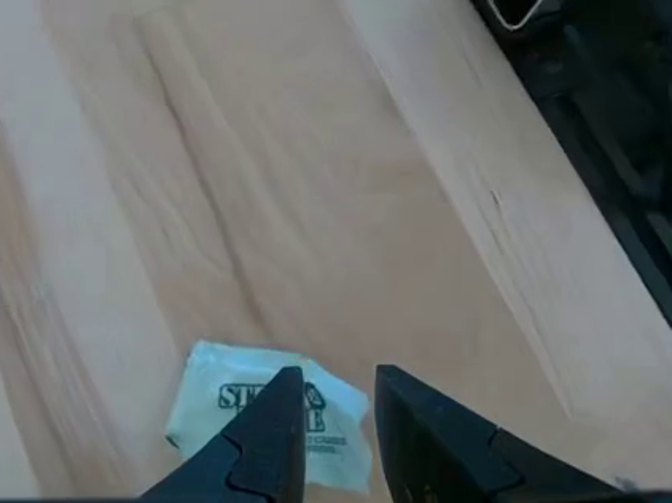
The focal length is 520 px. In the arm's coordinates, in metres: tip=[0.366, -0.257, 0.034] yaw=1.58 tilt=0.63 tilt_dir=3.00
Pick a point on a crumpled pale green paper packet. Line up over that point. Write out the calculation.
Crumpled pale green paper packet: pixel (217, 379)
Spot straight below the gripper: (313, 394)
Gap right in the image ≈ -0.026 m
Gap up in the image ≈ 0.004 m
Image right, in the arm's axes = (cos(yaw), sin(yaw)) = (cos(1.58), sin(1.58)) = (-0.009, 1.000)
Image up, in the arm's axes = (-sin(yaw), cos(yaw)) = (-1.000, -0.009)
Move = gap right * image right + gap up * image up = -0.026 * (-0.009, 1.000) + 0.004 * (-1.000, -0.009) = (-0.004, -0.026) m
New position = tip + move = (0.366, -0.257) + (-0.004, -0.026) = (0.362, -0.283) m
Distance to move = sqrt((-0.004)^2 + (-0.026)^2) = 0.026 m
Lined up before the move (within 0.02 m)? 0.026 >= 0.02, so no
